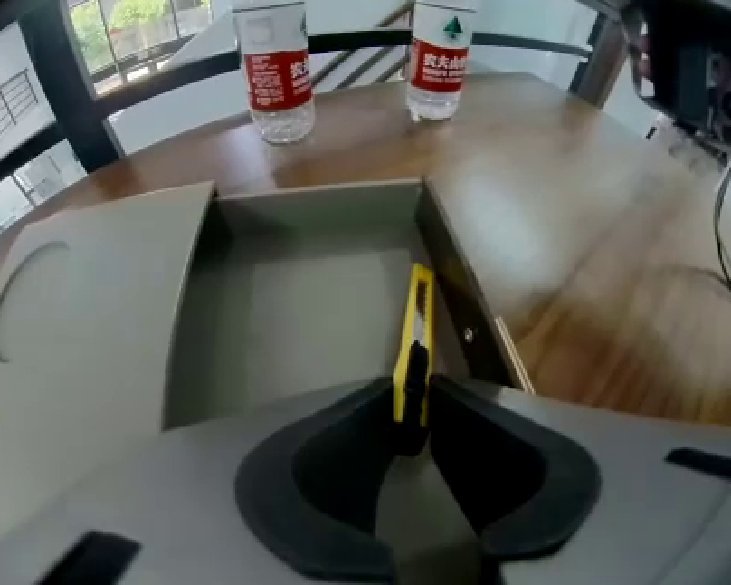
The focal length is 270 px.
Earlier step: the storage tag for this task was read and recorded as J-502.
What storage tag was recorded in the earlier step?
J-502
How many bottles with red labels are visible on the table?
There are two bottles with red labels.
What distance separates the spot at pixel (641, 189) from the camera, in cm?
22.7
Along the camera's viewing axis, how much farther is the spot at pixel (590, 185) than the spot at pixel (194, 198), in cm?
7.6
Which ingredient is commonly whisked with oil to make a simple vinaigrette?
Vinegar
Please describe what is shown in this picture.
A black gripper is positioned at a yellow utility knife in an open grey box on a wooden table, with clear plastic bottles standing behind the box.
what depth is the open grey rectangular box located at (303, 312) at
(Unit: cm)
17.0
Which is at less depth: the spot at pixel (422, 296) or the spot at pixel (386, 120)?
spot at pixel (422, 296)
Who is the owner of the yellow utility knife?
The photo does not show who owns the utility knife.
